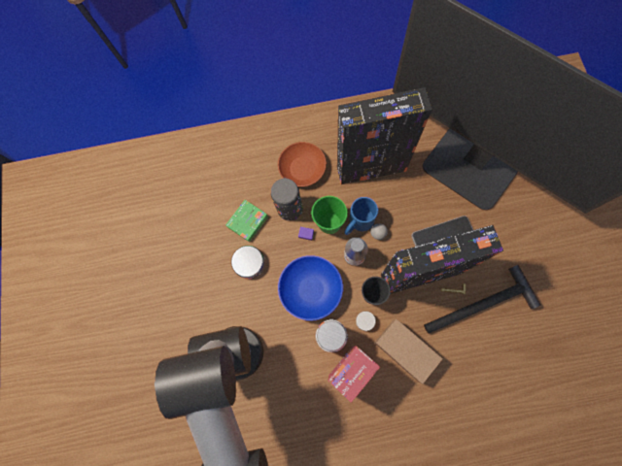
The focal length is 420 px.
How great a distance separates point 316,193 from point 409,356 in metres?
0.486

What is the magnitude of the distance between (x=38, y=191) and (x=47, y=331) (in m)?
0.401

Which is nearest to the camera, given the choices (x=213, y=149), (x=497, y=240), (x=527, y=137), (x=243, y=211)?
(x=497, y=240)

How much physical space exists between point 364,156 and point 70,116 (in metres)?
1.820

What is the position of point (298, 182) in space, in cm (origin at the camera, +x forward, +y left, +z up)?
(115.1, 3.4, 14.1)

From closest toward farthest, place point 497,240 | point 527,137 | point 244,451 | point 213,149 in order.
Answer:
point 244,451
point 497,240
point 527,137
point 213,149

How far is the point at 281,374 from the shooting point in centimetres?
103.3

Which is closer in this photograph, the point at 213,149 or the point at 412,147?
the point at 412,147

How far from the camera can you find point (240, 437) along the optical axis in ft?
2.385

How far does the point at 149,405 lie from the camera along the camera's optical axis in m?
1.030

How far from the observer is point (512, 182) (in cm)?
113.0

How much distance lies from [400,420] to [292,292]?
1.321 feet

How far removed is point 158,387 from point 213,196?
0.613 m

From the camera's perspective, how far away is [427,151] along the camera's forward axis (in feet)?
3.823

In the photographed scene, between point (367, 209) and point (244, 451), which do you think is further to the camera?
point (367, 209)

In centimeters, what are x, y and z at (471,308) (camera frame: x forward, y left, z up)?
(102.6, -39.6, -18.5)

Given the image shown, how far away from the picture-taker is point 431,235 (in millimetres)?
1095

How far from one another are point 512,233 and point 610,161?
32.6cm

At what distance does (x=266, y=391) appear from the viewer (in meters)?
1.024

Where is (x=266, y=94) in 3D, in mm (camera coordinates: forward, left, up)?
(2109, 224, 701)

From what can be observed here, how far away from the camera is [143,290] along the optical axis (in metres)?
1.105

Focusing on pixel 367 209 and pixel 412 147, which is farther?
pixel 367 209

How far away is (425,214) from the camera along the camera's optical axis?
112.0cm
